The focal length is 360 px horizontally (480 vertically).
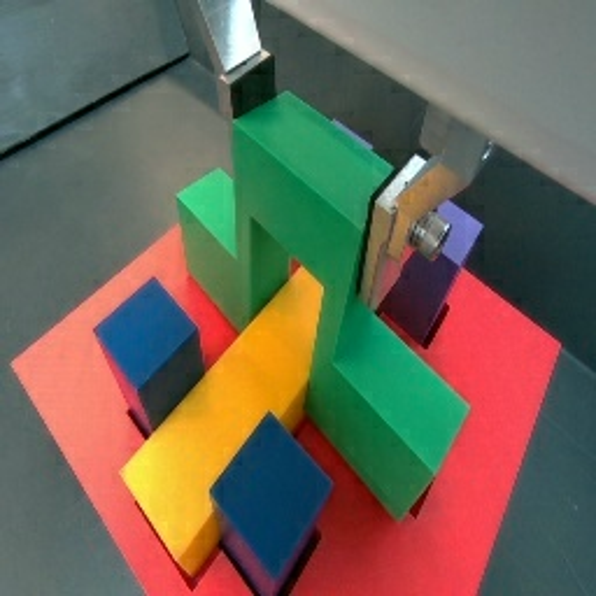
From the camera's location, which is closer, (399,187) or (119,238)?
(399,187)

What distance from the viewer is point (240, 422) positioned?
15.9 cm

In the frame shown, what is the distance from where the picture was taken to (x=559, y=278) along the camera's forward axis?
277mm

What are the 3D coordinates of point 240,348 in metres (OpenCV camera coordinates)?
(-0.024, 0.018, 0.176)

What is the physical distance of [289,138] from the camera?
12.7 centimetres

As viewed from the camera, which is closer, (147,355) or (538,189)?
(147,355)

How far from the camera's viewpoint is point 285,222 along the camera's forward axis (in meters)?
0.13

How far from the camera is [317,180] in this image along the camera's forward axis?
0.12 m

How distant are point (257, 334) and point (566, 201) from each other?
23.7 centimetres

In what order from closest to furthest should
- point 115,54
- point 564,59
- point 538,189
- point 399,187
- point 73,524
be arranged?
point 564,59
point 399,187
point 73,524
point 538,189
point 115,54

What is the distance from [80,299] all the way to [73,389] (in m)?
0.11

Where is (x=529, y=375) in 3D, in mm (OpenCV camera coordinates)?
(141, 35, 213)

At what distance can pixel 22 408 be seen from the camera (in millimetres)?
237

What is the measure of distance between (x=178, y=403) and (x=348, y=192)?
0.353 feet

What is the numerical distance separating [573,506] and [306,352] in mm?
203

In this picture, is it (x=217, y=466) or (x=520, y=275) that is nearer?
(x=217, y=466)

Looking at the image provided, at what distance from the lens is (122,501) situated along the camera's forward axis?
0.17m

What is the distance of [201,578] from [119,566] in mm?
77

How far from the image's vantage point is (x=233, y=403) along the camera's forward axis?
16.3cm

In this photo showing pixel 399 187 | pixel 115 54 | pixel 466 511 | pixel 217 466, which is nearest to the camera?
pixel 399 187

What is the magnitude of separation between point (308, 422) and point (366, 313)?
0.07 m

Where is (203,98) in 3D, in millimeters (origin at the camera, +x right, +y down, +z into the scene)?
(-100, -171, 414)

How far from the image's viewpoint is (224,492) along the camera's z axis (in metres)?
0.12
